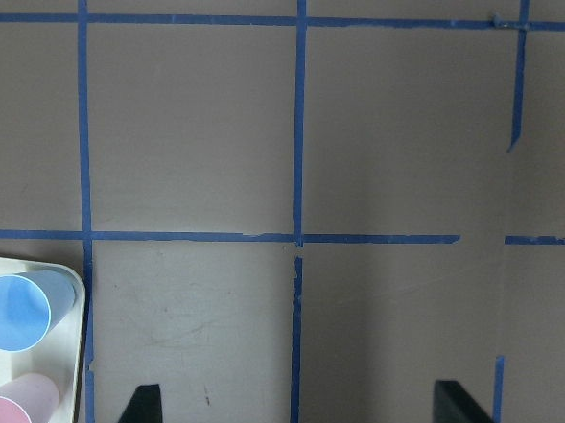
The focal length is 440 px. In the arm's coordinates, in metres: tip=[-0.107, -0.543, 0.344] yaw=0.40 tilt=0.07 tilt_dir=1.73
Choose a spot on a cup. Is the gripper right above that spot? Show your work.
Cup: at (18, 307)
Spot straight below the gripper: (269, 268)
Error right in the picture ≈ -0.272 m
Error up in the picture ≈ -0.033 m
Picture right, in the arm's axes = (cos(yaw), sin(yaw)) = (cos(0.40), sin(0.40)) = (0.921, 0.389)
Picture up, in the arm's axes = (-sin(yaw), cos(yaw)) = (-0.389, 0.921)
Move = error right × picture right + error up × picture up = -0.272 × (0.921, 0.389) + (-0.033) × (-0.389, 0.921) = (-0.238, -0.136) m
Goal = tip + move = (-0.107, -0.543) + (-0.238, -0.136) = (-0.345, -0.679) m
Length of the move = √((-0.238)² + (-0.136)²) = 0.274 m
Lined up (within 0.02 m)? 0.274 ≥ 0.02, so no
